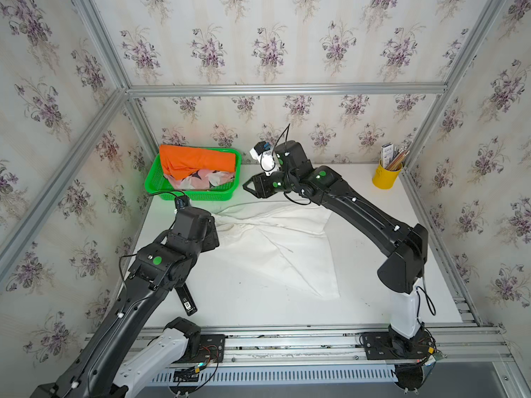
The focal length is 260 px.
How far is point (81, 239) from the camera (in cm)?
77.6
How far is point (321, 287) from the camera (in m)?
0.854
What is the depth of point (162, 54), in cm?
89.1
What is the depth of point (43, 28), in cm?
64.0
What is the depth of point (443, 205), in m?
1.048
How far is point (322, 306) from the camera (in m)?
0.838
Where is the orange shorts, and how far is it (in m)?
(177, 162), 1.100 m
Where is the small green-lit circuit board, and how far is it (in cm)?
(180, 375), 71.9 cm
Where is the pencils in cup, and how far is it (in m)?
(392, 157), 1.088 m
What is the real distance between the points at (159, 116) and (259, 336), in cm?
91.7
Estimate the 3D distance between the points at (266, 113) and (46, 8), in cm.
70.0
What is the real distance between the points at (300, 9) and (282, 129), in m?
0.451
